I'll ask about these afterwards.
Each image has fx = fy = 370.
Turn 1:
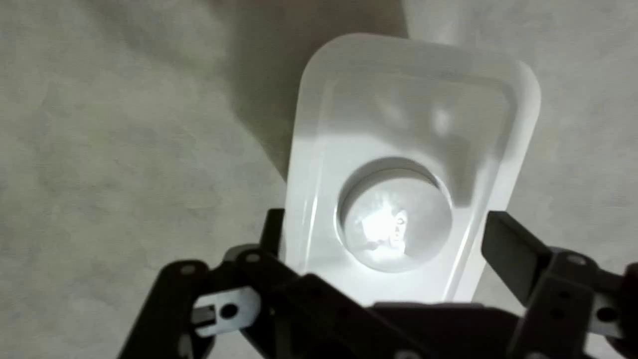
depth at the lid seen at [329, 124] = 15.7 centimetres
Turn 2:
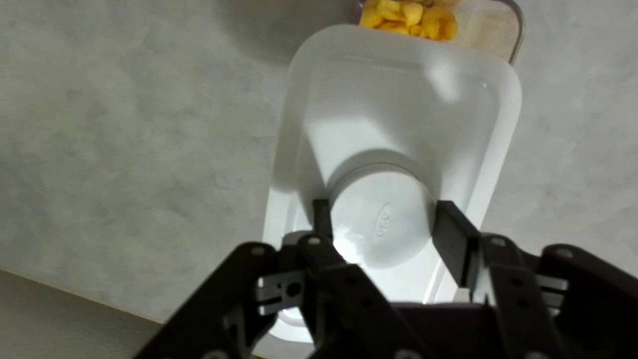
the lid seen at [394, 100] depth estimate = 15.3 centimetres
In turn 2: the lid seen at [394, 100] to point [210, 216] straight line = 37.4 centimetres
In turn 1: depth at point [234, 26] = 29.0 centimetres
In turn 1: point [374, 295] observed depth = 19.2 centimetres
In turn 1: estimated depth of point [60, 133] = 31.8 centimetres
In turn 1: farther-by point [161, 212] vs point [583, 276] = 24.6 centimetres
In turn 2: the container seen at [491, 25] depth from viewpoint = 35.3 centimetres
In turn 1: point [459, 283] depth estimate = 19.0 centimetres
